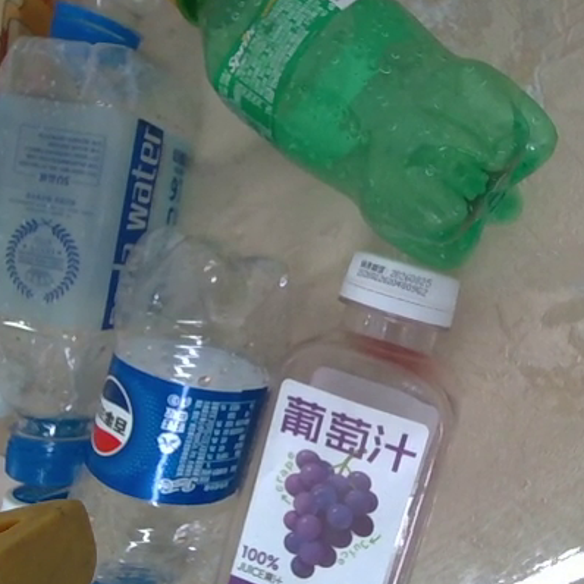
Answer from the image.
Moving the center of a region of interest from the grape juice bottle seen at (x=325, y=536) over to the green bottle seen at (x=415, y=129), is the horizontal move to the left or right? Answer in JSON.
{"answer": "right"}
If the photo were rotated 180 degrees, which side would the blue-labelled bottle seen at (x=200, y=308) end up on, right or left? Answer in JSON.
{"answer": "right"}
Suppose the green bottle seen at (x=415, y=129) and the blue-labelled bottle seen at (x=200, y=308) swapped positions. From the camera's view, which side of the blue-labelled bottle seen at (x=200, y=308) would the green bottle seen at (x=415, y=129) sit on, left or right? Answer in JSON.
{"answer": "left"}
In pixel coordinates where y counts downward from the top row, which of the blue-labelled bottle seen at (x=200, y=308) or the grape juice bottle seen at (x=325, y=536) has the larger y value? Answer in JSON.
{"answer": "the grape juice bottle"}
